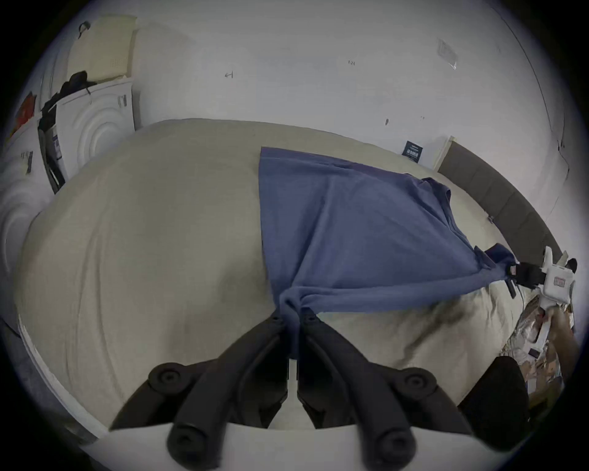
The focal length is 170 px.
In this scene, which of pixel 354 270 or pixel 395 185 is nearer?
pixel 354 270

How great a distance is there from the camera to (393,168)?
610 mm

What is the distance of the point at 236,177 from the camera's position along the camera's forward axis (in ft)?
1.036

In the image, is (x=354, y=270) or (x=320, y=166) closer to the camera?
(x=354, y=270)

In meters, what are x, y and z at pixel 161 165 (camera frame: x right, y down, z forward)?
(-0.316, -0.168, 0.313)

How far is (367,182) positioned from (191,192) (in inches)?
12.97

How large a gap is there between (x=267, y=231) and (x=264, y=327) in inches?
5.94

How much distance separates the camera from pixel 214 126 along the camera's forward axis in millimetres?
612

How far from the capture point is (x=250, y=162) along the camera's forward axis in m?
0.370

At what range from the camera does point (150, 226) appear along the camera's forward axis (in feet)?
0.645

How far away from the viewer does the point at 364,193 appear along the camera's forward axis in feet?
0.962

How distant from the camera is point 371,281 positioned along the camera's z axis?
0.187 m

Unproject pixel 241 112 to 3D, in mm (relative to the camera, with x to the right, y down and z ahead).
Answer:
(-301, -704, 797)

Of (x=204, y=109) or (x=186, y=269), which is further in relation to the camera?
(x=204, y=109)

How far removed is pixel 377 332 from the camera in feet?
0.526

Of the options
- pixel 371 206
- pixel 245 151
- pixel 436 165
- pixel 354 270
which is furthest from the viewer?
pixel 436 165

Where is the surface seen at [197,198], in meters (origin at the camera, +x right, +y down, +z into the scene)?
(-0.159, -0.062, 0.253)

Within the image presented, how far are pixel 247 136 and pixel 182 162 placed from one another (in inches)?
11.04

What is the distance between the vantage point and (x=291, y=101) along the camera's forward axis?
0.782 metres

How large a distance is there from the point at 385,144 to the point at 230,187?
1.142 meters

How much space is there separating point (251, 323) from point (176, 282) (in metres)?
0.093

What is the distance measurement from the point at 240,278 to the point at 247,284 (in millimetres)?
10

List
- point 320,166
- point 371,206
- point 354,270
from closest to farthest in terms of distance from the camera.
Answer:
point 354,270 → point 371,206 → point 320,166
